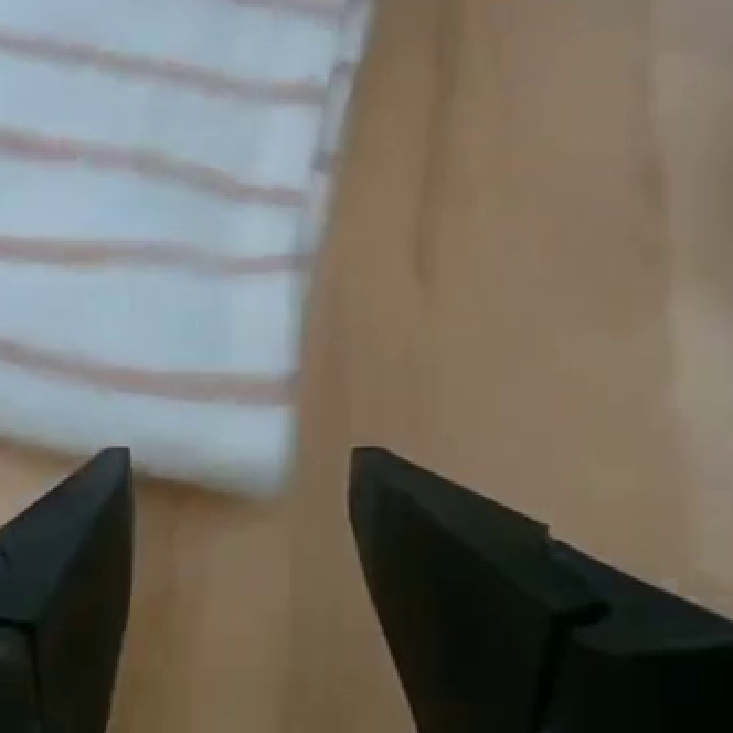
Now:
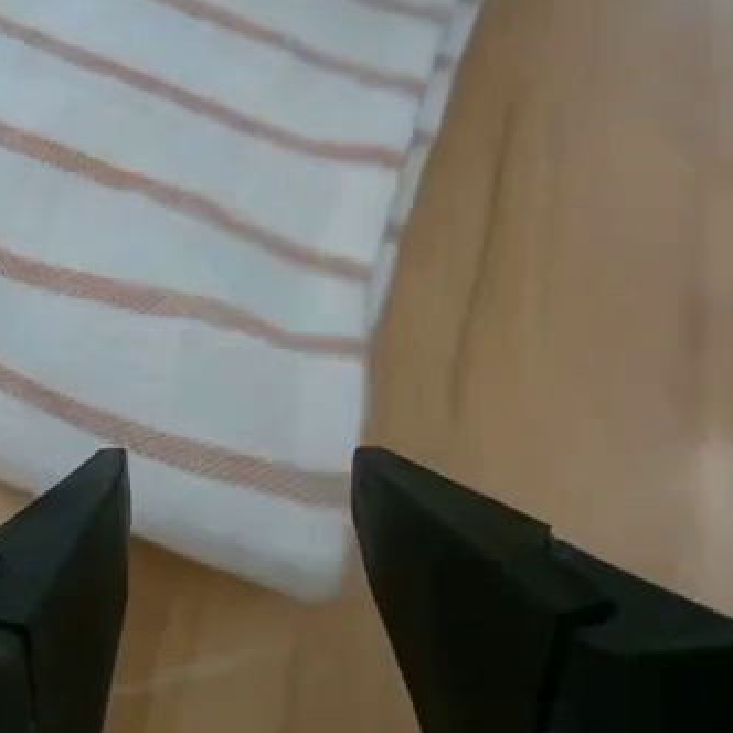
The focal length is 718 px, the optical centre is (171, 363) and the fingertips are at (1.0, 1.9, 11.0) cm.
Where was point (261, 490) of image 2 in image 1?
[210, 403]
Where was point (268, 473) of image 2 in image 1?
[216, 387]
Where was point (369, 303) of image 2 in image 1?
[305, 226]
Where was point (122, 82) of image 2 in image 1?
[53, 60]
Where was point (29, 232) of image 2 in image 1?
out of view
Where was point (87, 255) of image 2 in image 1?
[33, 223]
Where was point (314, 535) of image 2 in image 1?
[265, 434]
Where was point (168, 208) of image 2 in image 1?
[108, 169]
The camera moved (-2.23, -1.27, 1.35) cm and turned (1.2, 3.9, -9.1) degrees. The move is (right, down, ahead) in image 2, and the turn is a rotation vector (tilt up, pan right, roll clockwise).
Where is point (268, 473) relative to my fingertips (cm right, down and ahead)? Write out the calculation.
In image 1: (216, 387)
Lens distortion: small
With the camera's turn undone = (216, 387) rotated by (-1.2, -3.9, 9.1) degrees = (162, 405)
Disparity in x = 162 − 268 = -106 px
Pixels from centre = 162 − 171 = -9 px
Depth = (focal length × move right − pixels from centre × move ahead) ÷ disparity = (718 × (-2.23) − (-9) × 1.35) ÷ (-106) = (-1601.14 − (-12.15)) ÷ (-106) = -1588.99 ÷ (-106) = 15.0 cm
Right of the camera = (x − centre x) × depth ÷ focal length = (268 − 171) × 15.0 ÷ 718 = 2.0 cm
Down from the camera = (y − centre y) × depth ÷ focal length = (473 − 363) × 15.0 ÷ 718 = 2.3 cm
From the fingertips = (right, down, depth) − fingertips = (2.0, 2.3, 15.0) − (1.0, 1.9, 11.0) = (1.0, 0.4, 4.0) cm
Would closing now pinch that exact spot? no
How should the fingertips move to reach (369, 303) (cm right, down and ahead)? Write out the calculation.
In image 1: (305, 226)
Lens distortion: small
With the camera's turn undone = (305, 226) rotated by (-1.2, -3.9, 9.1) degrees = (273, 262)
Disparity in x = 273 − 369 = -96 px
Pixels from centre = 273 − 171 = 102 px
Depth = (focal length × move right − pixels from centre × move ahead) ÷ disparity = (718 × (-2.23) − 102 × 1.35) ÷ (-96) = (-1601.14 − 137.7) ÷ (-96) = -1738.84 ÷ (-96) = 18.1 cm
Right of the camera = (x − centre x) × depth ÷ focal length = (369 − 171) × 18.1 ÷ 718 = 5.0 cm
Down from the camera = (y − centre y) × depth ÷ focal length = (303 − 363) × 18.1 ÷ 718 = -1.5 cm
From the fingertips = (right, down, depth) − fingertips = (5.0, -1.5, 18.1) − (1.0, 1.9, 11.0) = (4.0, -3.4, 7.1) cm
Would closing now pinch that exact spot? no
